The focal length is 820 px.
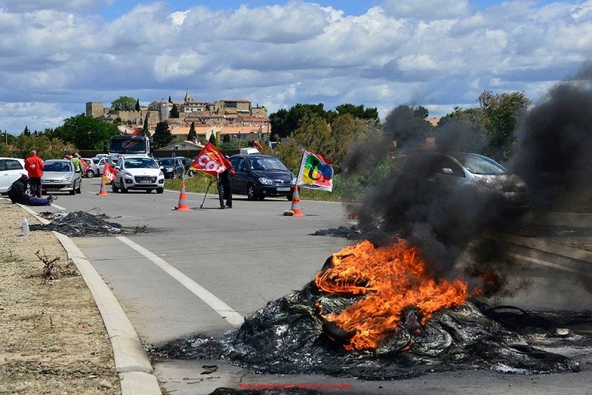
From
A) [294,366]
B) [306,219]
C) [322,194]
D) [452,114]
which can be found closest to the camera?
[294,366]

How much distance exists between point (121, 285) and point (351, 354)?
17.6ft

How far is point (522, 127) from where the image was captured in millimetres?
8250

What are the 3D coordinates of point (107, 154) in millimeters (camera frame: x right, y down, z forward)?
(-12633, -2896, 54656)

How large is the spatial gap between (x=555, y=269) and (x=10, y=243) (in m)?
9.81

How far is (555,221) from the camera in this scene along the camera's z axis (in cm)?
865

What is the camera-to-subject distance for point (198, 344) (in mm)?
7117

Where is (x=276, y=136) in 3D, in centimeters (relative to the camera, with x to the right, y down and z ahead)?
(-109, -345, 4606)

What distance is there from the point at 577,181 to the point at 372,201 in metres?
1.98

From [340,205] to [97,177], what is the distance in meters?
42.9

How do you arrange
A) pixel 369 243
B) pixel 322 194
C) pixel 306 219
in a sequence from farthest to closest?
pixel 322 194 → pixel 306 219 → pixel 369 243

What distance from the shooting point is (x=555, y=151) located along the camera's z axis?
25.7ft

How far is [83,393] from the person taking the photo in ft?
17.7

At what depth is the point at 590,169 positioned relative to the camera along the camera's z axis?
7.82 m

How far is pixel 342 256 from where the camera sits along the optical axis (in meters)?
7.36

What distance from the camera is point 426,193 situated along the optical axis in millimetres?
7652

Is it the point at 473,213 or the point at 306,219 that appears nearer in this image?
the point at 473,213

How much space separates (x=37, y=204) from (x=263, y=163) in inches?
332

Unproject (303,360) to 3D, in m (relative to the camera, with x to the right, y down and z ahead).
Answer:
(0.06, 1.27, 6.36)

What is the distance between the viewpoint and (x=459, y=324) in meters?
6.66

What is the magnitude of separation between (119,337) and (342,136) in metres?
24.9

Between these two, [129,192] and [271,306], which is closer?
[271,306]

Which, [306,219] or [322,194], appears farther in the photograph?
[322,194]
